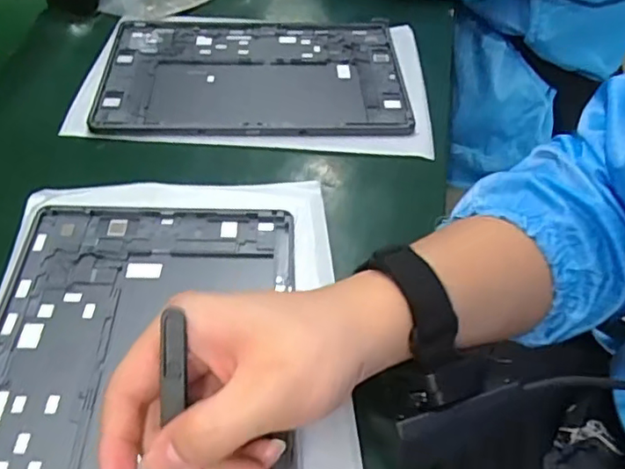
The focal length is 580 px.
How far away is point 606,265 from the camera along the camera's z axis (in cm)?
32.7

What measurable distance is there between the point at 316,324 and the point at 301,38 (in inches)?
15.60

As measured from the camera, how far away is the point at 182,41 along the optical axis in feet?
1.807

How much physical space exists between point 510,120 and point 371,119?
403 millimetres

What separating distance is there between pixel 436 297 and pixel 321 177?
0.591ft

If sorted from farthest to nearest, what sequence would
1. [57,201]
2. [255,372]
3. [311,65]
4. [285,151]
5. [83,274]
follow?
[311,65] > [285,151] > [57,201] > [83,274] > [255,372]

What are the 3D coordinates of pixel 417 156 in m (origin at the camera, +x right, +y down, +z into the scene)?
(0.079, -0.059, 0.449)

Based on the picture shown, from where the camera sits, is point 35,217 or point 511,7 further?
point 511,7

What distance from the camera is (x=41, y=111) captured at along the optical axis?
51.6cm

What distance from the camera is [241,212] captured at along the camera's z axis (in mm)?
391

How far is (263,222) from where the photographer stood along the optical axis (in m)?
0.387

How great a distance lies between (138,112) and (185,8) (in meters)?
0.195

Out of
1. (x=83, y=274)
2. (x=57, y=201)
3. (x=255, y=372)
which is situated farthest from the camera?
(x=57, y=201)

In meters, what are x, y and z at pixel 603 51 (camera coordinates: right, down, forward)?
(0.374, -0.235, 0.774)

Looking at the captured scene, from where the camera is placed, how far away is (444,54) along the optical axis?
0.598 m

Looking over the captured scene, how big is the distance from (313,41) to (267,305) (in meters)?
0.384

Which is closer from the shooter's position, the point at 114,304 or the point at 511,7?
the point at 114,304

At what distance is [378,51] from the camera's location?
555mm

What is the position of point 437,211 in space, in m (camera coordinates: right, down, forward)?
(0.089, -0.017, 0.421)

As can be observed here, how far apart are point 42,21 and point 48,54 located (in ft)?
0.163

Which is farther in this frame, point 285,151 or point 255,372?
point 285,151

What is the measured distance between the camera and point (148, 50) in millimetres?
541

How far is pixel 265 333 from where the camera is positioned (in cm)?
22.9
